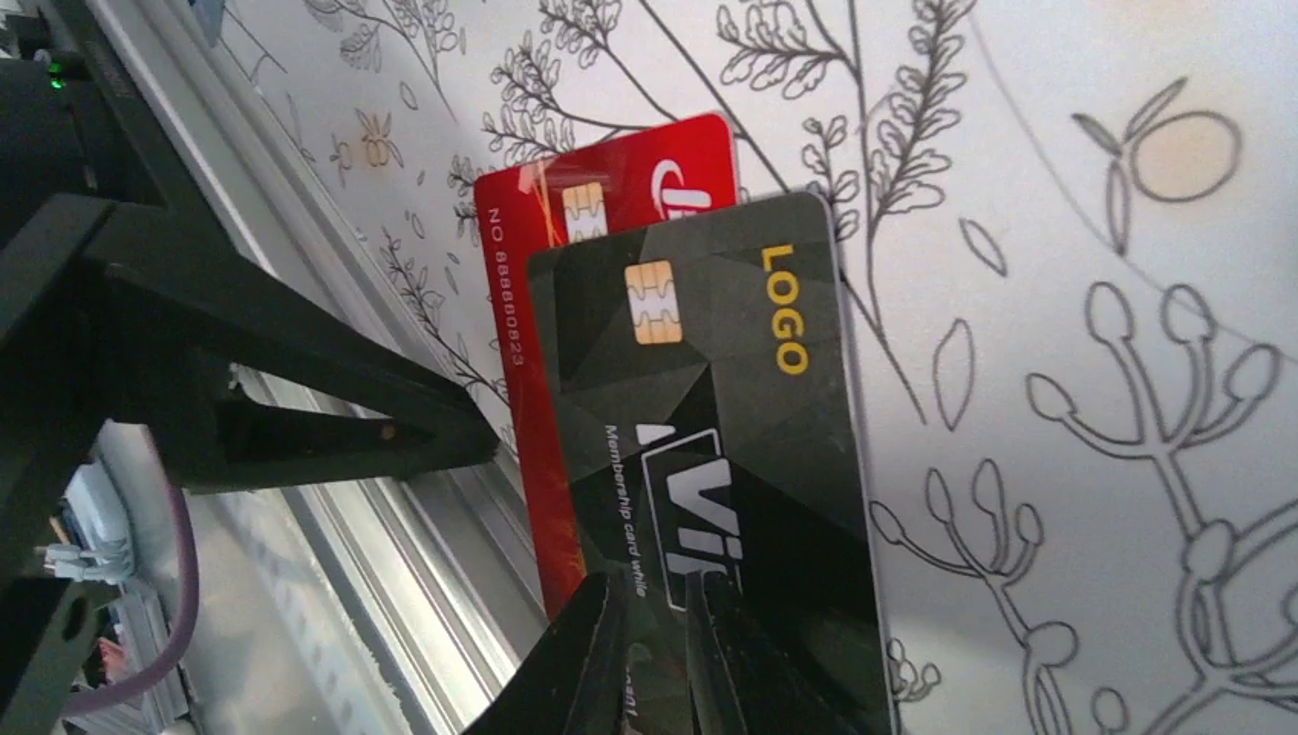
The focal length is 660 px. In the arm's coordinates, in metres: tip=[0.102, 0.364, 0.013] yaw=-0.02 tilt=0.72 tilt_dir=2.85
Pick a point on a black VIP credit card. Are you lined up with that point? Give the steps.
Black VIP credit card: at (688, 305)
Where the gripper would land, going straight down: (687, 591)
Gap right in the image: about 0.001 m
Gap up in the image: about 0.044 m
Image right, in the arm's axes = (cos(yaw), sin(yaw)) = (cos(-0.02), sin(-0.02)) = (1.000, -0.020)
Image up, in the arm's axes = (-sin(yaw), cos(yaw)) = (0.020, 1.000)
Move = gap right * image right + gap up * image up = 0.001 * (1.000, -0.020) + 0.044 * (0.020, 1.000) = (0.002, 0.044) m
Target = tip + move = (0.102, 0.364) + (0.002, 0.044) = (0.104, 0.408) m
Length of the move = sqrt(0.002^2 + 0.044^2) = 0.044 m
Lined up (within 0.02 m)? 0.044 >= 0.02, so no
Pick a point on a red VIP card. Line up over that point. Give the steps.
Red VIP card: at (651, 176)
Where the gripper would land, going straight down: (687, 591)
Gap right in the image: about -0.005 m
Gap up in the image: about 0.061 m
Image right, in the arm's axes = (cos(yaw), sin(yaw)) = (cos(-0.02), sin(-0.02)) = (1.000, -0.020)
Image up, in the arm's axes = (-sin(yaw), cos(yaw)) = (0.020, 1.000)
Move = gap right * image right + gap up * image up = -0.005 * (1.000, -0.020) + 0.061 * (0.020, 1.000) = (-0.004, 0.061) m
Target = tip + move = (0.102, 0.364) + (-0.004, 0.061) = (0.098, 0.425) m
Length of the move = sqrt((-0.004)^2 + 0.061^2) = 0.061 m
Lined up before the move (within 0.02 m)? 0.061 >= 0.02, so no
